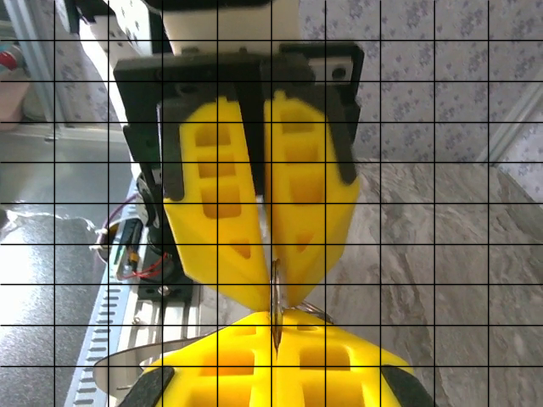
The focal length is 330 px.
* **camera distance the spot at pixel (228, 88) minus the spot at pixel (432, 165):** -66.6 cm
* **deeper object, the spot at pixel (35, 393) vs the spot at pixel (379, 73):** The spot at pixel (379, 73)
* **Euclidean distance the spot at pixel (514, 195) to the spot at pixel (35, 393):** 91.3 cm
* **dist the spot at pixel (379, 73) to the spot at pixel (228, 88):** 65.4 cm
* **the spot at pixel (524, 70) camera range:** 71.3 cm
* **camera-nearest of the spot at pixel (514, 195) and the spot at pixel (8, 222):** The spot at pixel (8, 222)
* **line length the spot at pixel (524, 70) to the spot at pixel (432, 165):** 26.9 cm
